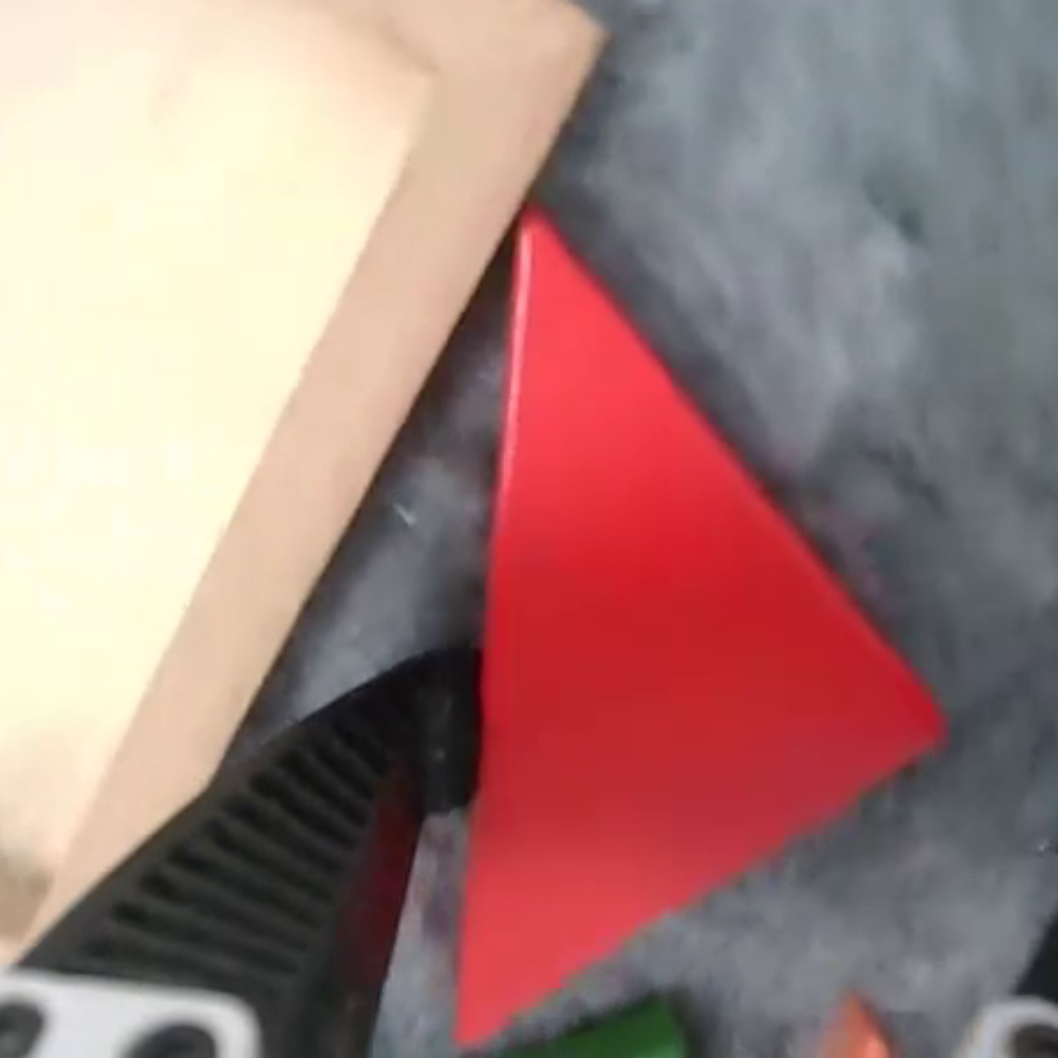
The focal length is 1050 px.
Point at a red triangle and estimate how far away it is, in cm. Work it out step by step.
Location: (662, 639)
Edge pixels: (486, 626), (895, 655)
Span in the image = √((895 - 486)² + (655 - 626)²) = 410 px
Real span ≈ 4.2 cm
Distance from the camera = focal length · real span / span in the image = 1050 · 4.2 / 410 = 10.8 cm
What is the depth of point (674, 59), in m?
0.093
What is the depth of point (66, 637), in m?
0.114
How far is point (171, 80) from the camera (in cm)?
9.4
